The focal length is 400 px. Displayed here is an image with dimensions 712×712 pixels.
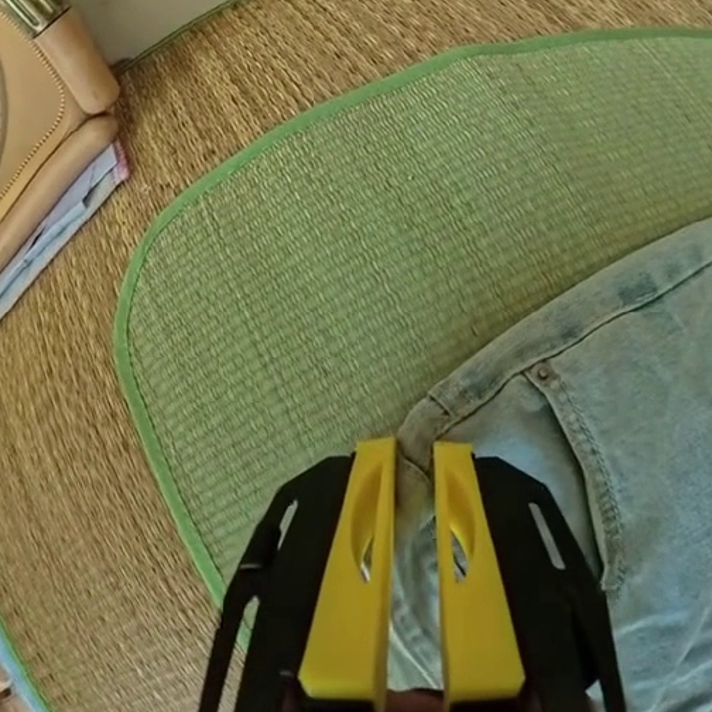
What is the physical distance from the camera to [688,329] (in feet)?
0.605

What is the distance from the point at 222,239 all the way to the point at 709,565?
381 mm

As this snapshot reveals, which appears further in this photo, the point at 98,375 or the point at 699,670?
the point at 98,375

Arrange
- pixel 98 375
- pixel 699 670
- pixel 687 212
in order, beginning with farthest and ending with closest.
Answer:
pixel 98 375 > pixel 687 212 > pixel 699 670

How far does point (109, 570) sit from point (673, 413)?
399mm

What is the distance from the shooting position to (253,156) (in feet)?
0.908

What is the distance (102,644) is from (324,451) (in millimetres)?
259

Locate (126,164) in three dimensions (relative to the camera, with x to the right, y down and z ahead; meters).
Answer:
(-0.193, -0.169, 0.297)

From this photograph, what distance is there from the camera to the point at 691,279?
18.7 cm

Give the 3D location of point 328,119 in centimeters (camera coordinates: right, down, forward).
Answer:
(-2.4, -17.2, 27.1)

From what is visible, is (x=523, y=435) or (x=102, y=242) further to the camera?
(x=102, y=242)

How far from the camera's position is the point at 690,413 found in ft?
0.581

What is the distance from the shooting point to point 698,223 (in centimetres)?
19.6

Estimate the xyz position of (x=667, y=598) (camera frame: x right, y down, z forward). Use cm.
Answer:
(18.4, 13.3, 15.6)

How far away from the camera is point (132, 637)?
23.1 centimetres

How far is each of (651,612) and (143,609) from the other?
0.348m

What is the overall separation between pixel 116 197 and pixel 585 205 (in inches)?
13.84

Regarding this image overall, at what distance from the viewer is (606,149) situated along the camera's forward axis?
0.767 feet

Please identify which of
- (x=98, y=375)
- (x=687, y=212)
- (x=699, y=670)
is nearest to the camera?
(x=699, y=670)

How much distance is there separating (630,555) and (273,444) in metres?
0.220

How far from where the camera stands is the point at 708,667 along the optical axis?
0.132m

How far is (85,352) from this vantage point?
0.279 meters

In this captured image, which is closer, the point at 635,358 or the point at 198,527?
the point at 635,358
